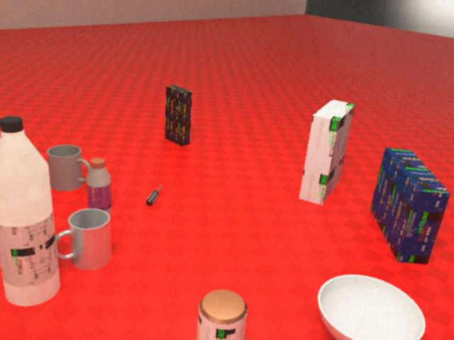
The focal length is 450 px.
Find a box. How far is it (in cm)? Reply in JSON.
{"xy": [408, 205], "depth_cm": 91.1}
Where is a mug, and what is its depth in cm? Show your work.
Pixel: (66, 168)
Opposite edges: (67, 144), (71, 190)
Apparent size = sqrt((71 - 67)**2 + (190 - 144)**2) = 46 px
True size ~ 12.0 cm
Distance from the camera = focal length * true size / apparent size = 450 * 12.0 / 46 = 117.4 cm
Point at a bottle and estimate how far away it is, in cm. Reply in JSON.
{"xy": [25, 219], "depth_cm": 67.8}
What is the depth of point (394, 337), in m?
0.73
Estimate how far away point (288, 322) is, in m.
0.76
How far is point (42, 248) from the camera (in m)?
0.72
